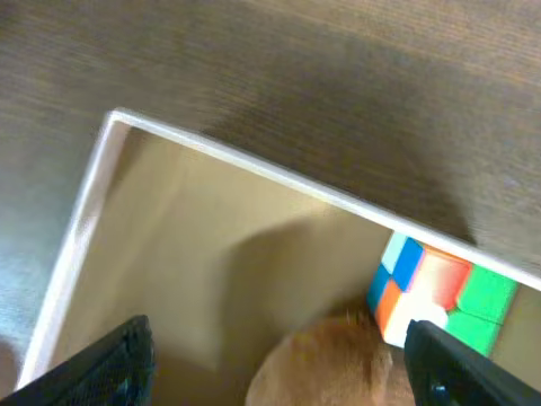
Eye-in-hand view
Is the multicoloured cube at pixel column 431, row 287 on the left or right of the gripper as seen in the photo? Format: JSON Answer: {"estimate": "right"}
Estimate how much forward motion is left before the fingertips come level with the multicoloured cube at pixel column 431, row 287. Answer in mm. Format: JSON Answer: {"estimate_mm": 68}
